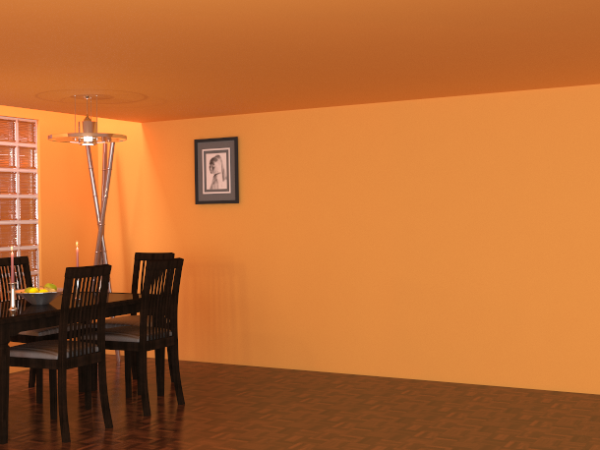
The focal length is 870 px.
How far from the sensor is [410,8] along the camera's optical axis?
9.56 feet

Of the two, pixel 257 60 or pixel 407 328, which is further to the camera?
pixel 407 328

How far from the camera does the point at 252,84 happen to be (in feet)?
15.1

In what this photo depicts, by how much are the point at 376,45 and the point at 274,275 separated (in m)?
2.56

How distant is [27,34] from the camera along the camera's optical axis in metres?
3.24

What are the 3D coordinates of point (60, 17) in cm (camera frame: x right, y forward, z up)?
(-82, 296, 71)

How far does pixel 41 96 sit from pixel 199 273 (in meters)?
1.80

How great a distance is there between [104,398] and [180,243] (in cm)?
207

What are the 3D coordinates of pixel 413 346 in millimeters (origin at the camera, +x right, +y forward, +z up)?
(696, 5361, -743)

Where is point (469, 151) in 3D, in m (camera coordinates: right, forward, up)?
(1.01, 5.16, 0.43)

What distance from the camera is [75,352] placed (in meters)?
4.12

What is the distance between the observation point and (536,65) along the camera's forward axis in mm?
4122

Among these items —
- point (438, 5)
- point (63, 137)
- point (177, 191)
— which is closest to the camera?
point (438, 5)

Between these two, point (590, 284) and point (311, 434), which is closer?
point (311, 434)

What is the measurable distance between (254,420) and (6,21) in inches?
91.2

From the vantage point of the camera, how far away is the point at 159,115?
233 inches

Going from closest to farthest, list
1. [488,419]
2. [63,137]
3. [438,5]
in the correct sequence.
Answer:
[438,5] < [488,419] < [63,137]

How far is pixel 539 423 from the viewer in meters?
4.20

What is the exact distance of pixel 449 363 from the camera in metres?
5.25

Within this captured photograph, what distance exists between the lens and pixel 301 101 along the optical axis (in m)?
5.32

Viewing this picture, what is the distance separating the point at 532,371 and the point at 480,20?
2.55 metres

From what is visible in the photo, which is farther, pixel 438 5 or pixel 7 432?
pixel 7 432

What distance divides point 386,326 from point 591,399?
131cm
